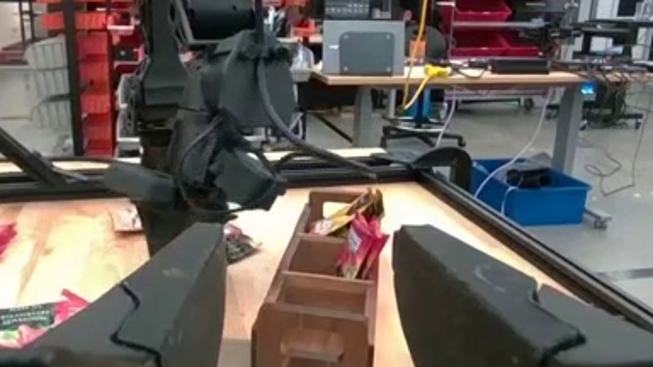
What forward distance along the gripper's axis separates the fingertips from the wooden tray at [312, 361]?
A) 13.6 inches
B) 7.6 inches
C) 24.3 inches
Answer: B
For alignment with the wooden tray at [312, 361], what lateral step should the arm take?
A) 1.1 inches left
B) 1.1 inches right
Answer: B
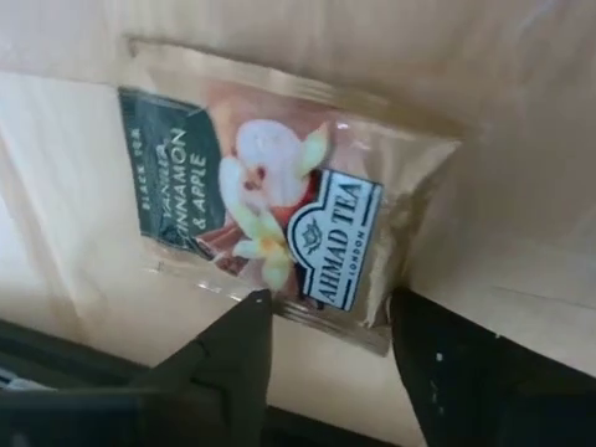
For alignment with the tan sachet at [286, 165], what lateral step should the arm take?
Answer: 0.4 inches left.
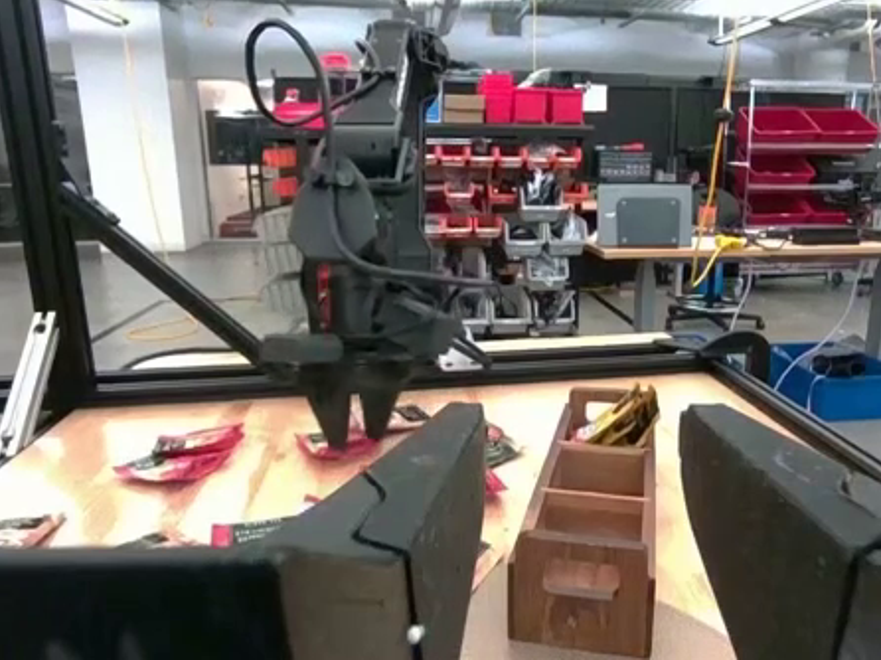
For alignment with the wooden tray at [581, 560], what lateral step should the arm take?
A) 0.9 inches right
B) 0.9 inches left
Answer: A
